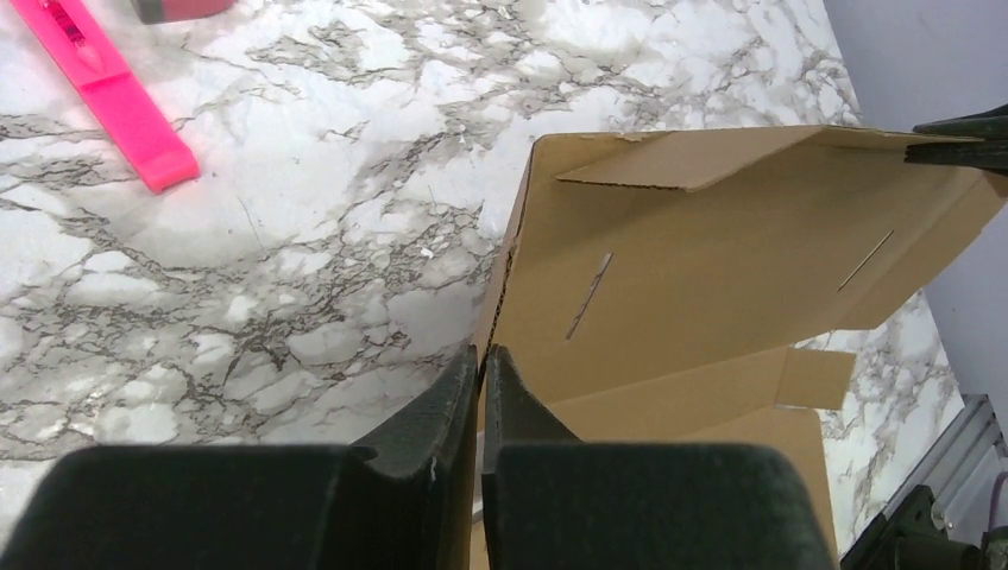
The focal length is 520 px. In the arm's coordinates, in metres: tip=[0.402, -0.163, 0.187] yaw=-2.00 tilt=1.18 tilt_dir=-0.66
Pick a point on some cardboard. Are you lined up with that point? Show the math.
Cardboard: at (709, 244)
Spot straight below the gripper: (347, 386)
Offset right in the image ≈ 0.130 m
Offset up in the image ≈ 0.063 m
Image right, in the arm's axes = (cos(yaw), sin(yaw)) = (cos(-2.00), sin(-2.00)) = (-0.416, -0.909)
Image up, in the arm's axes = (-sin(yaw), cos(yaw)) = (0.909, -0.416)
Move = offset right * image right + offset up * image up = 0.130 * (-0.416, -0.909) + 0.063 * (0.909, -0.416) = (0.003, -0.144) m
New position = tip + move = (0.402, -0.163) + (0.003, -0.144) = (0.405, -0.307) m
Length of the move = sqrt(0.003^2 + (-0.144)^2) = 0.144 m
Lined up (within 0.02 m)? 0.144 >= 0.02, so no
